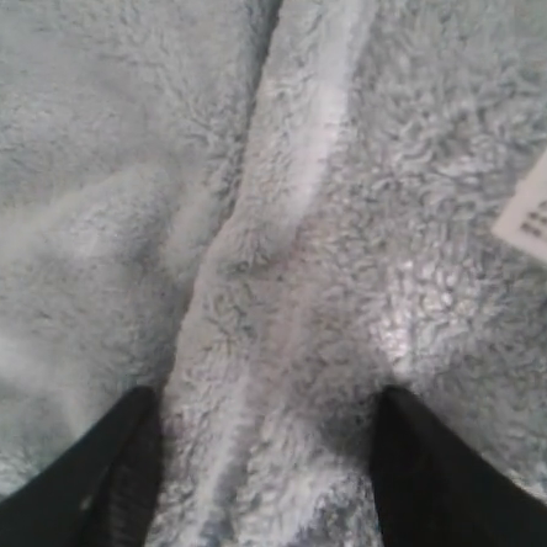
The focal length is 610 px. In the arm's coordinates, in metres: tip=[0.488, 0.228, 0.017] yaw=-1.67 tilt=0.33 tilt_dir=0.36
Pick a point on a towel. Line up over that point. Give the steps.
Towel: at (229, 202)
Going straight down, the gripper lands at: (269, 432)
Error right in the image ~ -0.013 m
Error up in the image ~ 0.046 m
Image right, in the arm's axes = (cos(yaw), sin(yaw)) = (cos(-1.67), sin(-1.67)) = (-0.099, -0.995)
Image up, in the arm's axes = (-sin(yaw), cos(yaw)) = (0.995, -0.099)
Move = error right * image right + error up * image up = -0.013 * (-0.099, -0.995) + 0.046 * (0.995, -0.099) = (0.047, 0.008) m
Goal = tip + move = (0.488, 0.228) + (0.047, 0.008) = (0.535, 0.236) m
Distance to move = sqrt(0.047**2 + 0.008**2) = 0.048 m
Lined up to begin with (within 0.02 m)? 0.048 >= 0.02, so no
